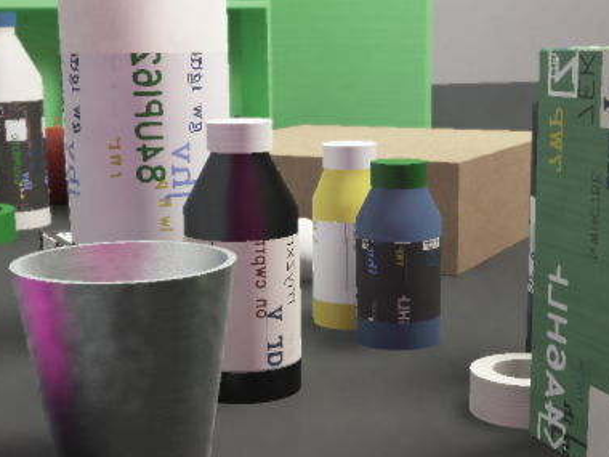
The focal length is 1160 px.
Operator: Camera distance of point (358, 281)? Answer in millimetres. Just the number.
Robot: 618
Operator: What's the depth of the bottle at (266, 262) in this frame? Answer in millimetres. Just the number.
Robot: 514
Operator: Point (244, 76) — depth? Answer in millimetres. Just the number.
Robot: 2134
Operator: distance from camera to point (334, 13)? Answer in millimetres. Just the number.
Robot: 1884
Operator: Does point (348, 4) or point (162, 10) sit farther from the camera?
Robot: point (348, 4)
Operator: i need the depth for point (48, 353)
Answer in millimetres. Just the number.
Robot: 416
